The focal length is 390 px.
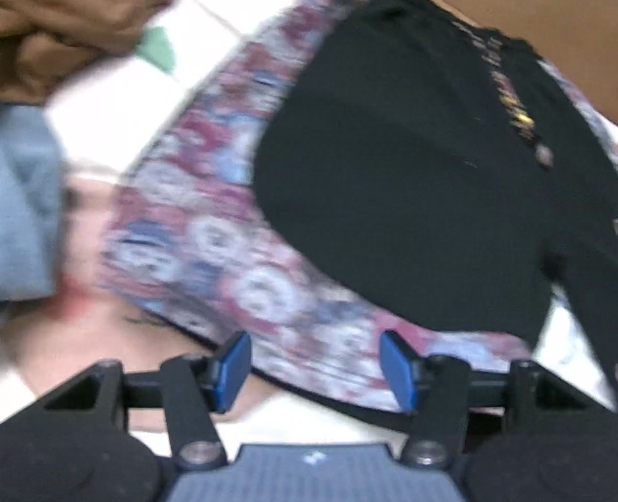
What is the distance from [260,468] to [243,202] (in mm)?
206

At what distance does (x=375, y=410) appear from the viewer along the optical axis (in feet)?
0.68

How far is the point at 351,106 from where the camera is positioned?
29.9 centimetres

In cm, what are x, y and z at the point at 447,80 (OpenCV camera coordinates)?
(14.3, -17.4, 34.9)

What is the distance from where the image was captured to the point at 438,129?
1.031 feet

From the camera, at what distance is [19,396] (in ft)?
0.50

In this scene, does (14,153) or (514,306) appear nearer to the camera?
(14,153)

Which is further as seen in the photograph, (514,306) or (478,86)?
(478,86)

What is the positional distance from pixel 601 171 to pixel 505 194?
0.21 metres

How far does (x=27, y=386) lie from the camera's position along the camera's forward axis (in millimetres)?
158

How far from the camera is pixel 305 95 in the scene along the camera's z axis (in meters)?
0.29

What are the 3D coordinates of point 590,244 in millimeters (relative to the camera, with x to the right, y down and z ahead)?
(283, -4, 309)

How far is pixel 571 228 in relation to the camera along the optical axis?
0.31 meters

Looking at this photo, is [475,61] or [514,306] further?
[475,61]

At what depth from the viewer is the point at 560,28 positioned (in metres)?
0.44

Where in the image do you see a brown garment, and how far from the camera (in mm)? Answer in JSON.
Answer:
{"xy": [42, 11], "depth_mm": 193}

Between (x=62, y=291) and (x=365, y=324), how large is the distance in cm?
18.2

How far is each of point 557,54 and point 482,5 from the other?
15.4cm
